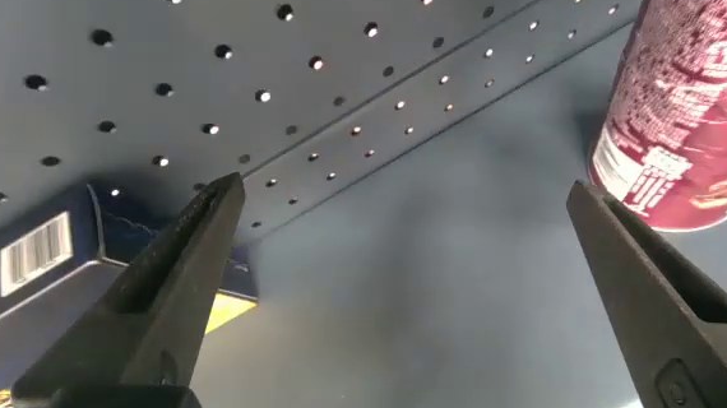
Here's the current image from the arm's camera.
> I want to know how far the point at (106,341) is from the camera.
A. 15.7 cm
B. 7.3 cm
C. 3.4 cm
B. 7.3 cm
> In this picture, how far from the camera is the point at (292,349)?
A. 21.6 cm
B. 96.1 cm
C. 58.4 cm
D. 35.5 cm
A. 21.6 cm
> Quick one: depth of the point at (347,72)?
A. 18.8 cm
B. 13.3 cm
A. 18.8 cm
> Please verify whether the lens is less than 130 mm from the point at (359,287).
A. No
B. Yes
A. No
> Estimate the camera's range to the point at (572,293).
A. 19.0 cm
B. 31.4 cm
A. 19.0 cm
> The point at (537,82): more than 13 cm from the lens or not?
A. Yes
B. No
A. Yes
